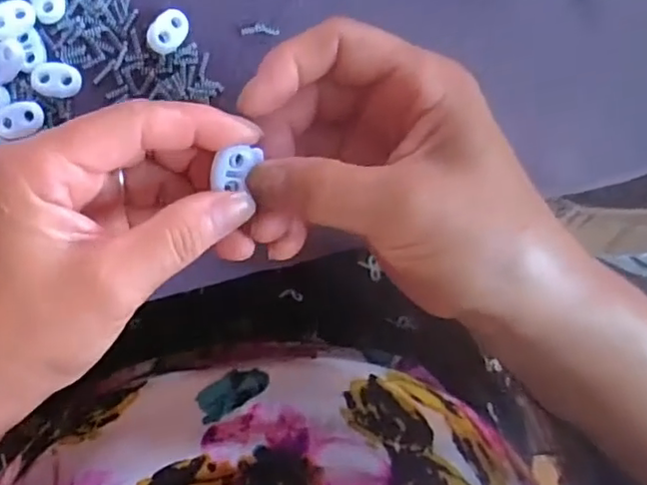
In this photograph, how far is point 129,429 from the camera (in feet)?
0.89

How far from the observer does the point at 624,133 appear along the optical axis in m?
0.33

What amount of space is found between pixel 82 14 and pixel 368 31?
0.14 m

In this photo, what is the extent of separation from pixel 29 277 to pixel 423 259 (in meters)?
0.13

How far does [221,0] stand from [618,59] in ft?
0.67

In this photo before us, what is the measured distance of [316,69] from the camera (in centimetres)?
21.2

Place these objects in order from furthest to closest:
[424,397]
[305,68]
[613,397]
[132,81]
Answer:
[424,397] > [132,81] > [613,397] > [305,68]

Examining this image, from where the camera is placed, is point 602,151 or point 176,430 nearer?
point 176,430

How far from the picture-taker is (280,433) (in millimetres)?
254

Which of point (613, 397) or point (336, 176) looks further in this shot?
point (613, 397)

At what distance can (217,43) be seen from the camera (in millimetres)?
274

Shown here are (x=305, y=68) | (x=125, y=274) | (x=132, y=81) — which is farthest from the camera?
(x=132, y=81)

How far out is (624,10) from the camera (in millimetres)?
326

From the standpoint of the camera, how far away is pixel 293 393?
28.5 cm

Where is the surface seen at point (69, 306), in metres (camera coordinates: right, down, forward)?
(-0.080, 0.020, 0.185)

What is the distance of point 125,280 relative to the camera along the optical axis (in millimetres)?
191

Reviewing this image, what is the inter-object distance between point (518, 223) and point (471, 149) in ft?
0.09

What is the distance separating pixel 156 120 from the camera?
19.3 centimetres

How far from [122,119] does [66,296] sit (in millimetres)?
60

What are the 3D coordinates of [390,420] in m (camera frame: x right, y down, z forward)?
(0.027, 0.077, 0.286)

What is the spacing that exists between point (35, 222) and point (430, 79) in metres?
0.14

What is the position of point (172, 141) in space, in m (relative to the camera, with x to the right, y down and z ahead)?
(-0.052, -0.035, 0.200)
